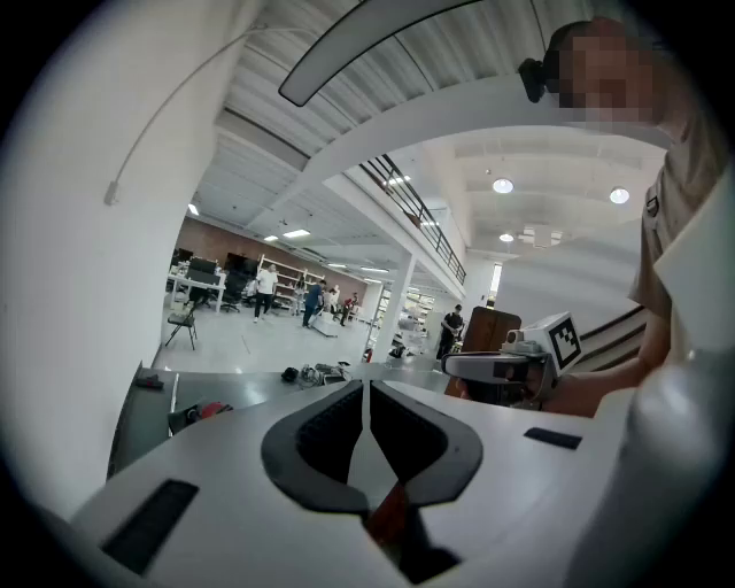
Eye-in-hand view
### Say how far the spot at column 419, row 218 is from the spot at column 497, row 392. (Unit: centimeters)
Best guess: 410.7 cm.

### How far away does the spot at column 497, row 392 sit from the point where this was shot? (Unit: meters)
Somewhere near 0.190 m.

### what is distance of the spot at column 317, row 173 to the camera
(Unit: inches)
Its depth is about 63.8 in.

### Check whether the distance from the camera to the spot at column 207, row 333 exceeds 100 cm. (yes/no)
Yes

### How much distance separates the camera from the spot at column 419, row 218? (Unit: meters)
Looks like 3.686 m.

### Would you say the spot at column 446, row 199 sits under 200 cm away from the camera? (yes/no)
No

